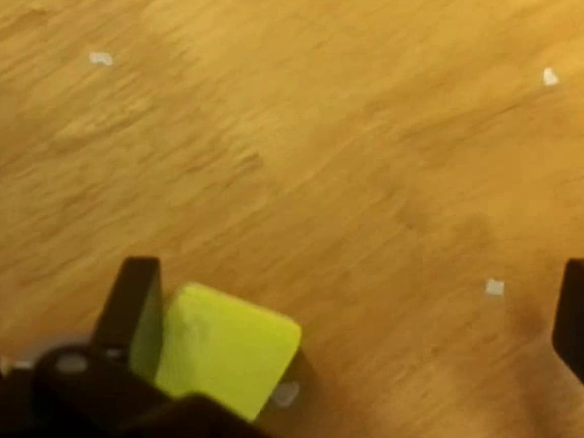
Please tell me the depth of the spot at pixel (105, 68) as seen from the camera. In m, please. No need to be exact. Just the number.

0.18

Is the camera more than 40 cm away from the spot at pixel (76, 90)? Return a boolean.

False

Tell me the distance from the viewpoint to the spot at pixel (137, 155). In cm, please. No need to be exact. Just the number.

18

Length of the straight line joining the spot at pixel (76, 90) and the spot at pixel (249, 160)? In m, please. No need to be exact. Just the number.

0.05

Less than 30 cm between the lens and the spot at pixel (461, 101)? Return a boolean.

True

